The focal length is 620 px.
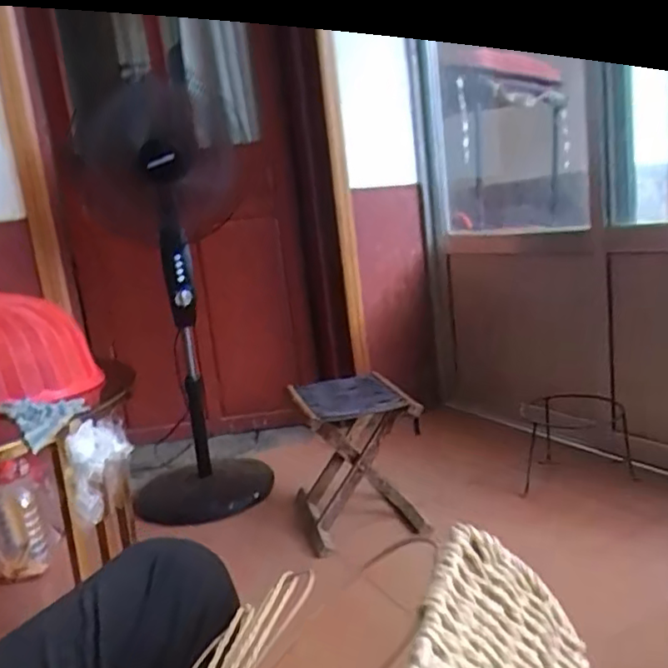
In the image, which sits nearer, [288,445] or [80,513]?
[80,513]

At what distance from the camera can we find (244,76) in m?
1.646

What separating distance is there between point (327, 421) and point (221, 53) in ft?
3.413

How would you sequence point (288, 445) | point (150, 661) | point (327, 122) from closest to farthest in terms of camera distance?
point (150, 661)
point (327, 122)
point (288, 445)

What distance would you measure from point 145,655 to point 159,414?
1715mm

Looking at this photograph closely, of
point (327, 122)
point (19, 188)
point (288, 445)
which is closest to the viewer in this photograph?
point (19, 188)

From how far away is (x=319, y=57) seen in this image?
1436 millimetres

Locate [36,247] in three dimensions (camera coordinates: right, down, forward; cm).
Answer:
(-67.6, -19.6, 140.9)

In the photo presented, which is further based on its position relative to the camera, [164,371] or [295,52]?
[164,371]

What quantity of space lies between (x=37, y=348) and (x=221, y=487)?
756 millimetres

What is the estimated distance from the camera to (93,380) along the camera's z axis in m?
1.130

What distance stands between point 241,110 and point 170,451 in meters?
1.083

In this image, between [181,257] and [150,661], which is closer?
[150,661]

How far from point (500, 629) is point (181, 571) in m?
0.243

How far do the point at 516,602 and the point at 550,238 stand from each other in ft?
5.394

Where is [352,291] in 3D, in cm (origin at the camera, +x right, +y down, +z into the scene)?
(5.4, -12.4, 179.9)

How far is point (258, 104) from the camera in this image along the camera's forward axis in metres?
1.657

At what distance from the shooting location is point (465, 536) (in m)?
0.293

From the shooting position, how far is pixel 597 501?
1.507 m

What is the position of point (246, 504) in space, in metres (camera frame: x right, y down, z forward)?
(-0.225, 0.436, 1.590)

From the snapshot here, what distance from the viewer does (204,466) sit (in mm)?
1722

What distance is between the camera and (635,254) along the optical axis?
4.987ft

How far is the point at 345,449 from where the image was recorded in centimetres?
137.9
